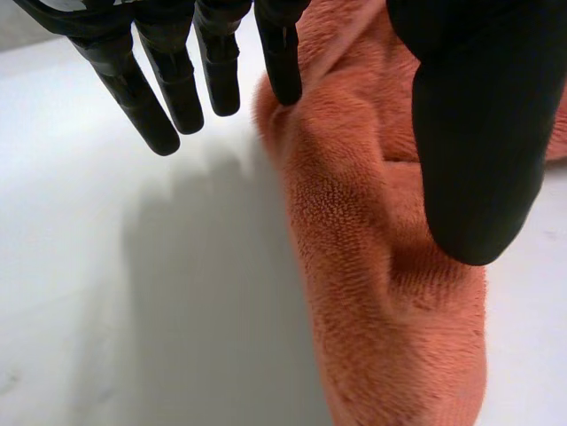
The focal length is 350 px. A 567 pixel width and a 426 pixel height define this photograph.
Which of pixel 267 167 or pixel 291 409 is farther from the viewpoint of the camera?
pixel 267 167

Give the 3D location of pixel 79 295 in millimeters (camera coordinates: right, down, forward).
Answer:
(-87, 34, 146)

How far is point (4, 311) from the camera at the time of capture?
5.73 inches

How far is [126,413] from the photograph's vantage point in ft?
0.367

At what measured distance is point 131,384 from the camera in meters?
0.118

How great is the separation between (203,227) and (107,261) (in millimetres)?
45

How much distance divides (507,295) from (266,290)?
8.8cm

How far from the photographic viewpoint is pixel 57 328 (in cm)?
13.7

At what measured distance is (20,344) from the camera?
13.4cm

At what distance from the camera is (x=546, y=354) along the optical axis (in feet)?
0.363

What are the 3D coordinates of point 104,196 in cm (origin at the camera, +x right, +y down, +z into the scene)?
(-10.0, -1.1, 19.1)

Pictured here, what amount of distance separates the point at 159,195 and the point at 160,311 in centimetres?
7.0

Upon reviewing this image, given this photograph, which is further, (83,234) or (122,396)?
(83,234)

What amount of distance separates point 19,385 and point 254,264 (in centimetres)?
9.4

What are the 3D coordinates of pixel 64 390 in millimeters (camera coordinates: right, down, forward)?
(-76, 61, 120)

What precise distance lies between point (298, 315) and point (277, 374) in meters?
0.022

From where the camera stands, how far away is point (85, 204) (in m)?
0.188

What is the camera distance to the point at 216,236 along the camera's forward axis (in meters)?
0.158

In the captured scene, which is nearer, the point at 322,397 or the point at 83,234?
the point at 322,397

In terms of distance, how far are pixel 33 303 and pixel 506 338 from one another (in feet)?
0.601

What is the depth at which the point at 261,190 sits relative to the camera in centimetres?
17.6
